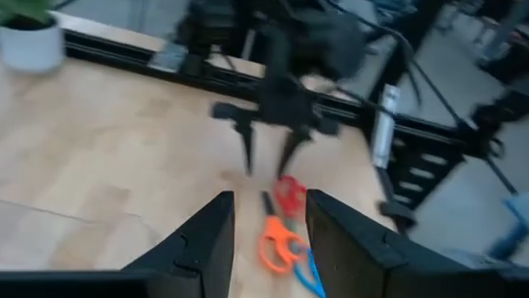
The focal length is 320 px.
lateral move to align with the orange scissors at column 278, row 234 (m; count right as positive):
0.039
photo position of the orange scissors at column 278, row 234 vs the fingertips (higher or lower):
lower
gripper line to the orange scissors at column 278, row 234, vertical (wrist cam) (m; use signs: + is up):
-0.187
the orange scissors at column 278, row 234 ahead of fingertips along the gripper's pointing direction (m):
0.241
